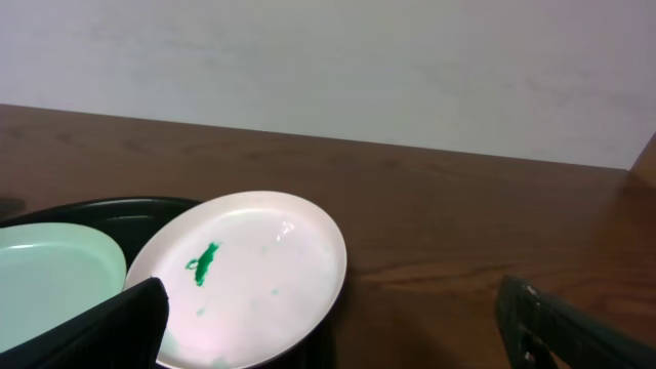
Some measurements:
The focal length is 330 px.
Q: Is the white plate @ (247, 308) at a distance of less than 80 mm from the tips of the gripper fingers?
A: No.
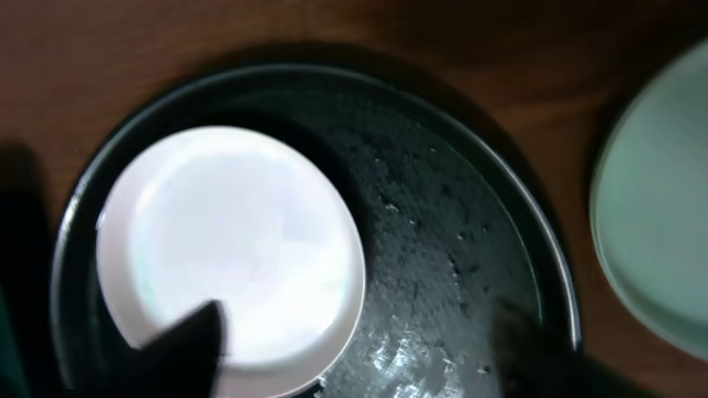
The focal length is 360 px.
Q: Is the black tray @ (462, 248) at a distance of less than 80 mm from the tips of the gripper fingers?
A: No.
